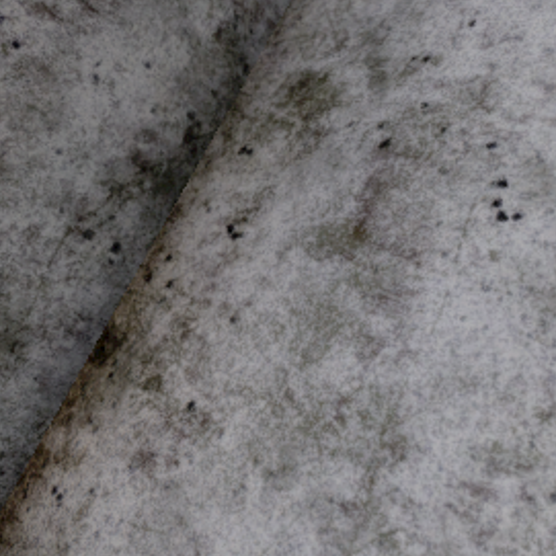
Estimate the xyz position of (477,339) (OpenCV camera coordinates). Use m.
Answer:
(0.31, 0.09, 0.96)

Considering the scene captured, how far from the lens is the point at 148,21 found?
5.03ft

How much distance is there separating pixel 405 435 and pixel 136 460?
23.8 inches

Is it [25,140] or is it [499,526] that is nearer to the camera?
[499,526]

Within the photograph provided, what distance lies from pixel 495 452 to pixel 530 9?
83 cm

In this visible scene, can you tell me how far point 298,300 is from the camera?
125cm

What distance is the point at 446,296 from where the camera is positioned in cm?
103

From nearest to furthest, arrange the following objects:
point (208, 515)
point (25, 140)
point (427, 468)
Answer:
point (427, 468)
point (208, 515)
point (25, 140)

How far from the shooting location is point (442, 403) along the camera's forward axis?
960 millimetres

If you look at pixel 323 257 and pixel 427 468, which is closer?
pixel 427 468

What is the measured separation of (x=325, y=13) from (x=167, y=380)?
0.96 m

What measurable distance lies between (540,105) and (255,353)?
686 millimetres

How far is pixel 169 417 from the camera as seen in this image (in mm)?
1347

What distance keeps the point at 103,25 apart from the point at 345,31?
0.54 meters

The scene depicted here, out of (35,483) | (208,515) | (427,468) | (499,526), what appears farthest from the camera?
(35,483)

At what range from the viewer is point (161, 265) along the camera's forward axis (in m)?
1.60

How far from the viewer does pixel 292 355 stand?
120 centimetres

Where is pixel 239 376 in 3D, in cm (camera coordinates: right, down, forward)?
(-6, 18, 127)

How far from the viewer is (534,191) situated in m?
1.00

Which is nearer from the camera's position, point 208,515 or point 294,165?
point 208,515

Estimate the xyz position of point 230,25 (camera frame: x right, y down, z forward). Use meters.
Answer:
(-0.11, -0.64, 1.66)

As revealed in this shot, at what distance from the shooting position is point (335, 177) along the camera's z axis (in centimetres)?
133

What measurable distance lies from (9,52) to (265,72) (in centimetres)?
58
